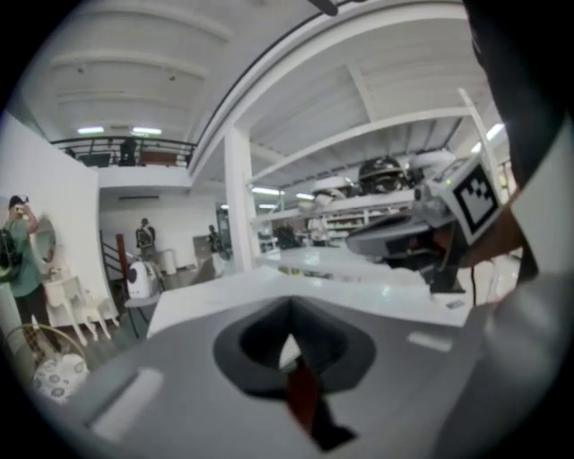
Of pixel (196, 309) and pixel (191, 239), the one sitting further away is pixel (191, 239).
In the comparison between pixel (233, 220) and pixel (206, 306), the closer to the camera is pixel (206, 306).
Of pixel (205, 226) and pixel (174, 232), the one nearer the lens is pixel (174, 232).
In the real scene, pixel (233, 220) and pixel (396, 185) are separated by 1.47m, point to point.
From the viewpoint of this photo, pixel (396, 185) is 0.55m away.
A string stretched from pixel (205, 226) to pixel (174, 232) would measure 1.06m.
